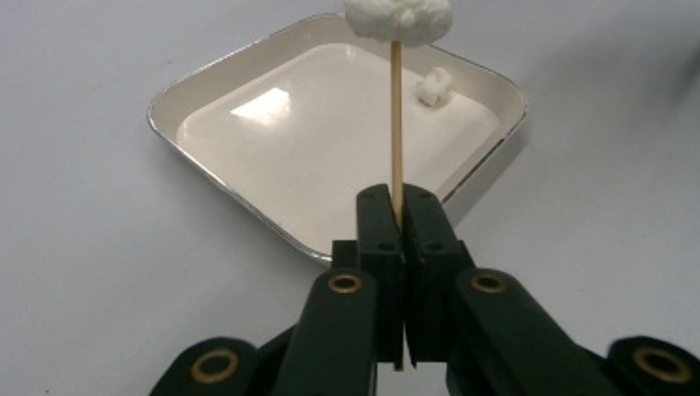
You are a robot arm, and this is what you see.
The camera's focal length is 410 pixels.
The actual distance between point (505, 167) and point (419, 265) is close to fourteen centimetres.
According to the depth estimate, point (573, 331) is fifteen centimetres from the camera.
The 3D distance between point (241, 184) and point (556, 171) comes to fifteen centimetres.
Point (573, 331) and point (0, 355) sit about twenty centimetres from each other.
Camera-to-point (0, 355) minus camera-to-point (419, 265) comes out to six centimetres.
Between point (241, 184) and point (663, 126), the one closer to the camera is point (241, 184).
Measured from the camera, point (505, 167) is twenty centimetres away.
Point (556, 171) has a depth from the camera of twenty centimetres.
